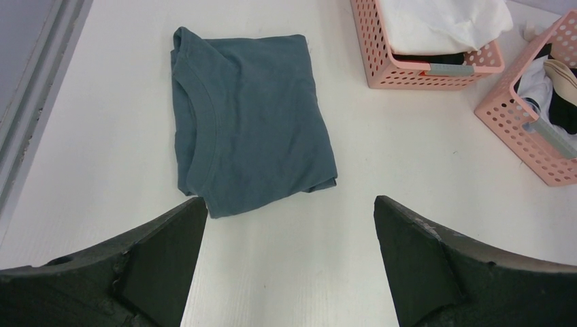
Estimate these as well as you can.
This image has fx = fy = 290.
### How distant is the spot at (516, 62) from the folded blue-grey cloth seen at (248, 122)?
53.4 centimetres

### Is the spot at (411, 231) nearer to the camera than the folded blue-grey cloth seen at (248, 122), or the other way round?
the spot at (411, 231)

### The spot at (316, 238) and the spot at (91, 124): distance?
32.9 centimetres

### So how far away from us is the spot at (91, 124) in this picture?
37.5 centimetres

### distance from the spot at (210, 118) to the spot at (411, 231)?
33.2 centimetres

### Work out which of the spot at (516, 62) and the spot at (316, 238) is closer to the camera.
the spot at (316, 238)

### how far away is the spot at (279, 170) from the camera in this shot
39.1 centimetres

### please estimate depth for the spot at (210, 118)
38.5 centimetres

